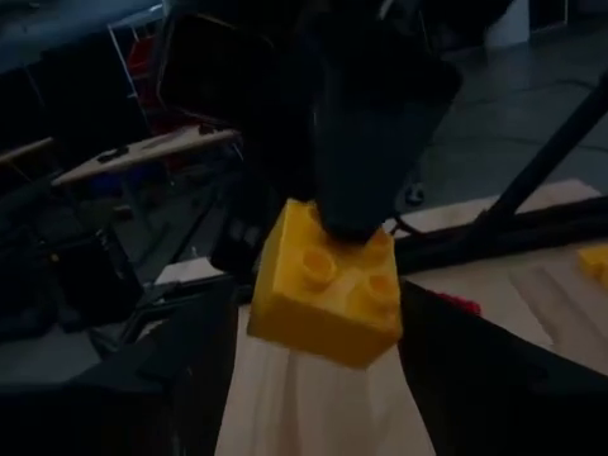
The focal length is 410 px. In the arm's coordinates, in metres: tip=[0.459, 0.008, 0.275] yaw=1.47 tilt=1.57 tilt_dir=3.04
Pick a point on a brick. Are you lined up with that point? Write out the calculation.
Brick: at (329, 285)
Going straight down, the gripper lands at: (324, 302)
Gap right in the picture ≈ 0.003 m
Gap up in the picture ≈ -0.017 m, ignoring height (the point only appears above the landing spot because of the viewpoint)
Picture right, in the arm's axes = (cos(yaw), sin(yaw)) = (cos(1.47), sin(1.47)) = (0.101, 0.995)
Picture up, in the arm's axes = (-sin(yaw), cos(yaw)) = (-0.995, 0.101)
Move = gap right * picture right + gap up * picture up = 0.003 * (0.101, 0.995) + (-0.017) * (-0.995, 0.101) = (0.017, 0.001) m
Goal = tip + move = (0.459, 0.008) + (0.017, 0.001) = (0.476, 0.009) m
Length of the move = sqrt(0.017^2 + 0.001^2) = 0.017 m
Lined up (within 0.02 m)? 0.017 < 0.02, so yes
